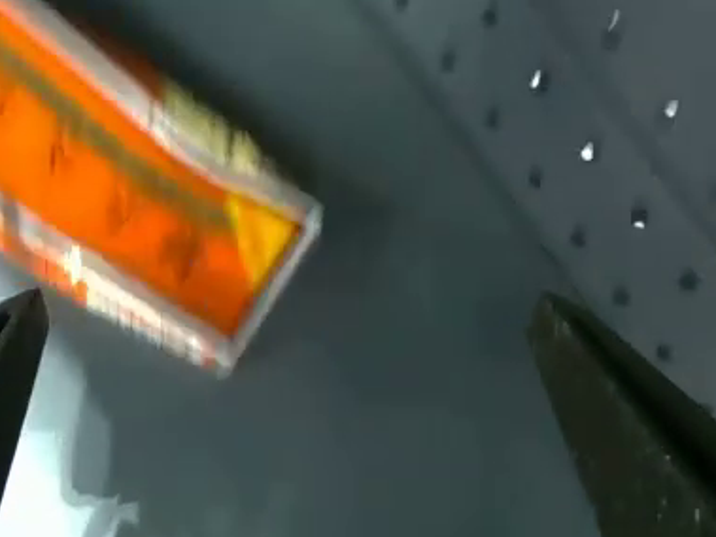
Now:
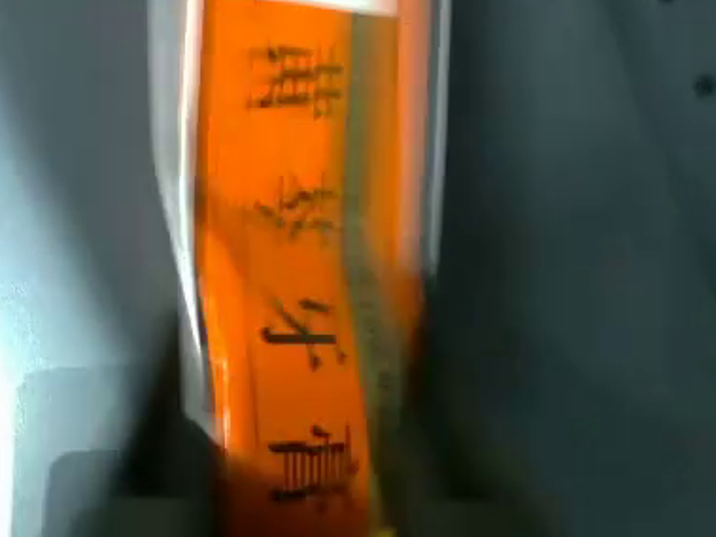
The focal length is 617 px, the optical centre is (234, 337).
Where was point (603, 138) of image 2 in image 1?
[384, 132]
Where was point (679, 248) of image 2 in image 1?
[460, 193]
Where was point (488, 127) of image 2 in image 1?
[301, 146]
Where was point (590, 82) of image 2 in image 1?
[364, 96]
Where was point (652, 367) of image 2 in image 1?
[464, 281]
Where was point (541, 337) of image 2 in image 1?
[378, 280]
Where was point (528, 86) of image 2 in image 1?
[321, 111]
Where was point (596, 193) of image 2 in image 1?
[390, 171]
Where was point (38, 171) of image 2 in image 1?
out of view
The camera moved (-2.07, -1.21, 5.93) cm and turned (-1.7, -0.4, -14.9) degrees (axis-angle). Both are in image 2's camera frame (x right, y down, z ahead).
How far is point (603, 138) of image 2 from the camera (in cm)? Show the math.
Match in image 1: (384, 132)
Lens distortion: small
Without the rotation = (384, 132) rotated by (1.7, 0.4, 14.9) degrees = (441, 158)
Shift in x = 441 − 603 = -162 px
Pixels from centre = 441 − 234 = 207 px
Depth = (focal length × move right − pixels from centre × move ahead) / shift = (617 × (-2.07) − 207 × 5.93) / (-162) = (-1277.19 − 1227.51) / (-162) = -2504.7 / (-162) = 15.5 cm
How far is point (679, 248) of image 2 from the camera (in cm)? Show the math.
Match in image 1: (460, 193)
Lens distortion: small
Without the rotation = (460, 193) rotated by (1.7, 0.4, 14.9) degrees = (498, 238)
Shift in x = 498 − 679 = -181 px
Pixels from centre = 498 − 234 = 264 px
Depth = (focal length × move right − pixels from centre × move ahead) / shift = (617 × (-2.07) − 264 × 5.93) / (-181) = (-1277.19 − 1565.52) / (-181) = -2842.71 / (-181) = 15.7 cm
